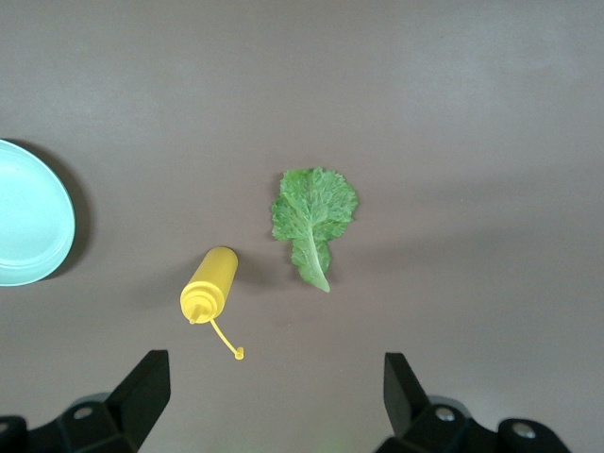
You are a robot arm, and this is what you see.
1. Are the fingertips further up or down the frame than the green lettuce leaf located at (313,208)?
In the frame, the fingertips appear further down.
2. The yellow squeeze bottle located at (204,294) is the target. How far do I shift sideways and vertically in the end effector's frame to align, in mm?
Shift 92 millimeters left and 36 millimeters down.
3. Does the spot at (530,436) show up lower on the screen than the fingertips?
Yes.
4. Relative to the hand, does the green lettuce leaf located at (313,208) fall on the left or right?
Right, as far as I can tell.
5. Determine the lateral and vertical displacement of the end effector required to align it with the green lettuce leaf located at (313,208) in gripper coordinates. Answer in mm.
Move the gripper 27 millimeters right and 48 millimeters up.
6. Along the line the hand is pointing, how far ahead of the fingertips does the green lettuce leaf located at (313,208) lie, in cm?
Approx. 34.1 centimeters.
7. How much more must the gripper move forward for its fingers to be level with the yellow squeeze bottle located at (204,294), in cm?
Something like 21.7 centimeters.
